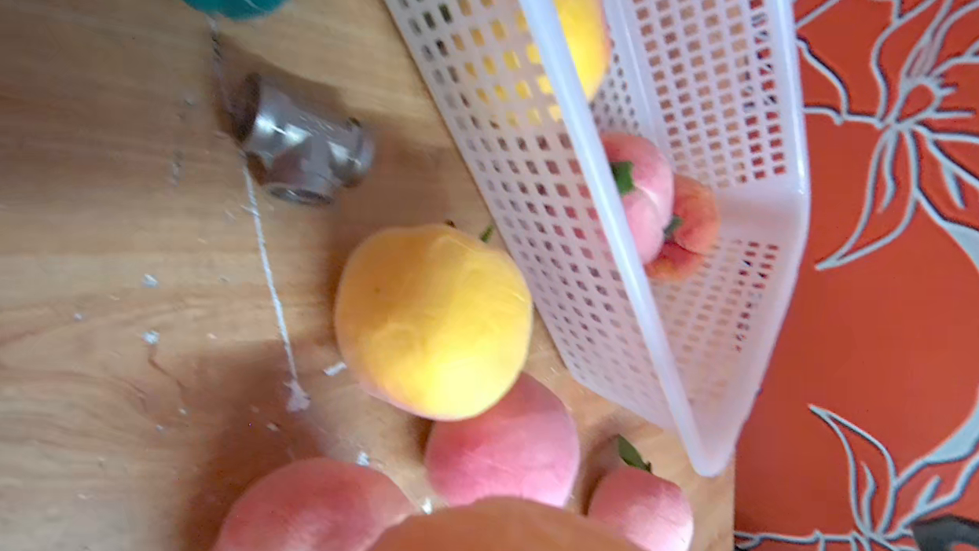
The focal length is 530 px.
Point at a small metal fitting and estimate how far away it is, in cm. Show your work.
Position in the image: (313, 151)
Opposite edges: (273, 194), (315, 109)
Apparent span = sqrt((315 - 273)**2 + (194 - 109)**2) = 95 px
Actual span ~ 4.0 cm
Depth = focal length * actual span / apparent span = 530 * 4.0 / 95 = 22.3 cm
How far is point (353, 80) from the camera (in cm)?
27.5
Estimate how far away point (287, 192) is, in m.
0.245
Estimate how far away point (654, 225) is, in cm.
35.2
